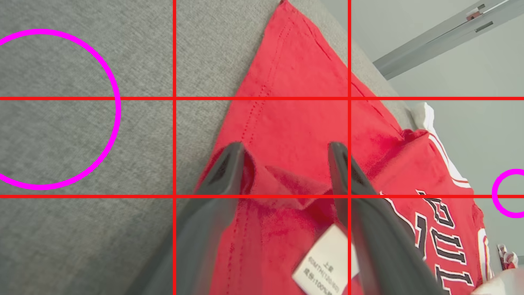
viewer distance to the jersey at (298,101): 17.2 centimetres
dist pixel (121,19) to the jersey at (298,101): 10.7 centimetres
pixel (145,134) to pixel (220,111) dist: 3.9 centimetres
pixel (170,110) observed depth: 11.9 centimetres
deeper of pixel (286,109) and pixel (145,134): pixel (286,109)
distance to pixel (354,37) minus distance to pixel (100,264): 52.5 centimetres
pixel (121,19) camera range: 11.8 centimetres
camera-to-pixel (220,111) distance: 13.5 centimetres
